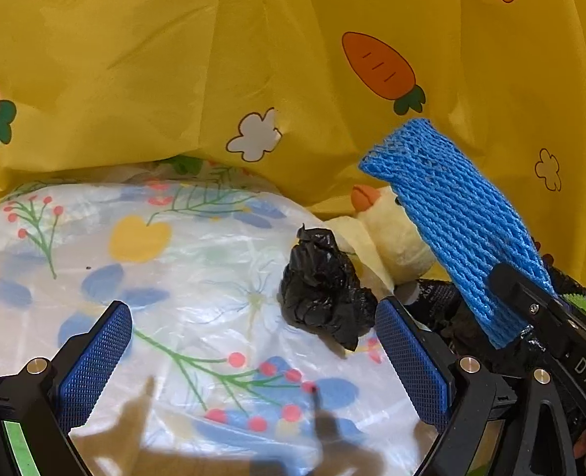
Taking the crumpled black plastic bag at (325, 287) as the reference, the surface at (431, 66) is farther away by 12.6 cm.
Taking the surface at (490, 333) as the reference, the yellow carrot-print sheet at (207, 28) is farther away by 5.6 cm.
Taking the flowered plastic cover at (34, 261) as the reference, the surface at (44, 169) is farther away by 3.6 cm.
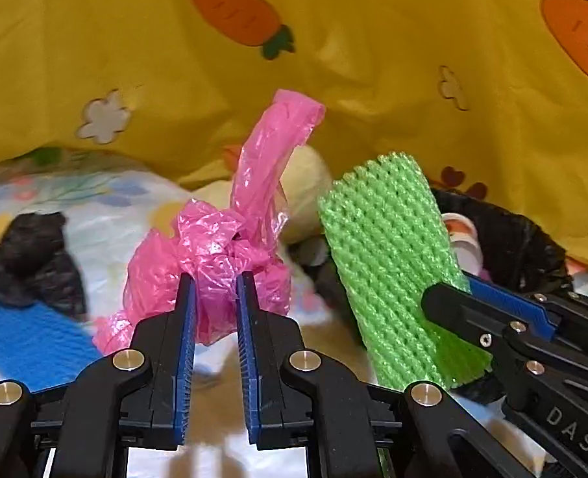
Taking the crumpled pink plastic bag at (222, 256) as the reference, the surface at (118, 31) is farther away by 22.3 cm.
Taking the surface at (37, 276) as the reference, the surface at (524, 286) is farther away by 12.9 cm.
Taking the surface at (18, 23) as the reference, the surface at (225, 83) is farther away by 30.3 cm.
